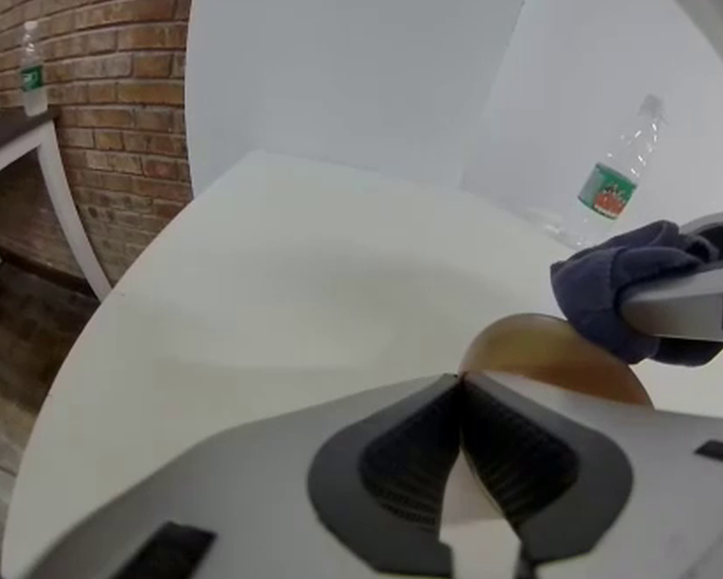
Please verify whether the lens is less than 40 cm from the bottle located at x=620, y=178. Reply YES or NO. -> YES
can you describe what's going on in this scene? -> a gripper is over a white table, with a second gripper on the right holding a dark blue cloth next to a rounded brownish object. a clear plastic bottle with a green and red label stands toward the back right. on the left there's a brick wall and another bottle on a separate surface.
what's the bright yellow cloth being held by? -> the cloth is dark blue, held by a gripper
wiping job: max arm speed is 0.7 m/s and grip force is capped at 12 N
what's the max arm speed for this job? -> 0.7 m/s
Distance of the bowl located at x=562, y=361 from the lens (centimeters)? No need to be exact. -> Roughly 12 cm
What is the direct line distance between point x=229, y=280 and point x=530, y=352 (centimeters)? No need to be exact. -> Roughly 21 cm
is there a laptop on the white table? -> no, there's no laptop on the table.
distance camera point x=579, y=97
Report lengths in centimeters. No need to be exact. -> Roughly 26 cm
